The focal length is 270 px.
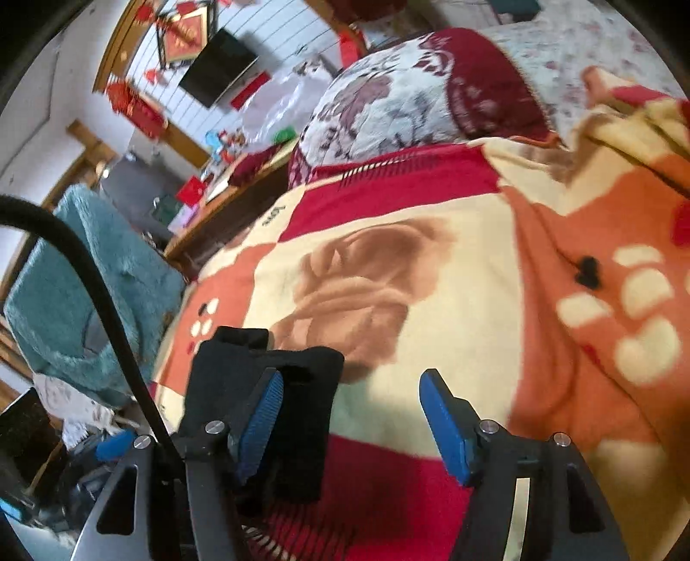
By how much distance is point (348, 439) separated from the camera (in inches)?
7.26

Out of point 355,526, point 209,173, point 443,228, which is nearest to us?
point 355,526

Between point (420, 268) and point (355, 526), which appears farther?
point (420, 268)

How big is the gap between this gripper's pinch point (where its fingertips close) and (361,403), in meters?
0.076

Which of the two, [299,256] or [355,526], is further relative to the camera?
[299,256]

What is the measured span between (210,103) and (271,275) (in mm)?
2304

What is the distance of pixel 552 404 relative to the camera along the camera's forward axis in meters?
0.125

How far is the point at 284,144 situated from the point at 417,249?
733 mm

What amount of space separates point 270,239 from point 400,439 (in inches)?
13.36

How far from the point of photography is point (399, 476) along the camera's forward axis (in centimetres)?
15.1

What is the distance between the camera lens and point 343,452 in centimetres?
18.1

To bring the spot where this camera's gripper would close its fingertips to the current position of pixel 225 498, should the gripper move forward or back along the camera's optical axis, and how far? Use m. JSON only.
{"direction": "back", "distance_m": 0.081}

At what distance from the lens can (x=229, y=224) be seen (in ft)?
3.404

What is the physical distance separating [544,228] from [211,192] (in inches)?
59.46

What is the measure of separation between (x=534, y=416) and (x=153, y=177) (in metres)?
3.362

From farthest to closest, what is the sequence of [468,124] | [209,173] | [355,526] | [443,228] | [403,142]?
1. [209,173]
2. [403,142]
3. [468,124]
4. [443,228]
5. [355,526]

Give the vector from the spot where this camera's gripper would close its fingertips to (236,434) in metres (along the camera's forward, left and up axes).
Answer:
(-0.056, 0.036, -0.004)

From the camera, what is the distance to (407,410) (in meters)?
0.174

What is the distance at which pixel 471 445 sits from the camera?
0.066 m

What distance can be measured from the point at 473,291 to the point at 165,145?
125.83 inches

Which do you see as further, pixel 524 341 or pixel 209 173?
pixel 209 173

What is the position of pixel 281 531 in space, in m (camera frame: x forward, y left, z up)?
(0.166, 0.058, -0.198)

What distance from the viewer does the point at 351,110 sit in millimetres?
376

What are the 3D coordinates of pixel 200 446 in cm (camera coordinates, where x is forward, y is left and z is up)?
(6.3, 4.4, -4.2)

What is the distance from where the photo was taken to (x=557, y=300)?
0.446 ft

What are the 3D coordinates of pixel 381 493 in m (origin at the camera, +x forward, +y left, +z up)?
(0.151, -0.024, -0.129)

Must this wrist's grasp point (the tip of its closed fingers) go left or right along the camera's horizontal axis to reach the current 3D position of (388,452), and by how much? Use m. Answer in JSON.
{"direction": "right", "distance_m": 0.028}
